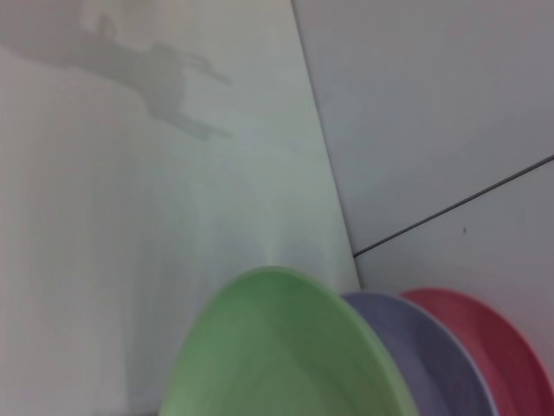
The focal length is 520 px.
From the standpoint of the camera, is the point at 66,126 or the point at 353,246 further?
the point at 353,246

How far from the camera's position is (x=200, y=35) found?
0.585m

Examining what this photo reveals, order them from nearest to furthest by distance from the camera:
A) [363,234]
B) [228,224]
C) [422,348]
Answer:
[422,348], [228,224], [363,234]

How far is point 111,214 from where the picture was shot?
426 millimetres

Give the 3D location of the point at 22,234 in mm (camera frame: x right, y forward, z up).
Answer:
(-186, 377, -18)

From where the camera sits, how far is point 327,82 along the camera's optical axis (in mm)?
658

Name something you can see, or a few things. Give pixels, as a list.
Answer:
- green plate (277, 355)

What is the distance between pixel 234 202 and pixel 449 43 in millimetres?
262

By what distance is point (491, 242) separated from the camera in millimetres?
462

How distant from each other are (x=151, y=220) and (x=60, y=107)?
4.69 inches

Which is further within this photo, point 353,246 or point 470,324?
point 353,246

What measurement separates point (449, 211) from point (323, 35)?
0.303 meters

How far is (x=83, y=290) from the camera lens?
38.7cm

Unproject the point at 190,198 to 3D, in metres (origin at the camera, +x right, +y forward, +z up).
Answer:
(-0.085, 0.481, 0.009)

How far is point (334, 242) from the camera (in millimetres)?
580

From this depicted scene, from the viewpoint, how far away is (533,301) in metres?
0.427

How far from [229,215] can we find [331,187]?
160 millimetres

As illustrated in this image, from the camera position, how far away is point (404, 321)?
38.0cm
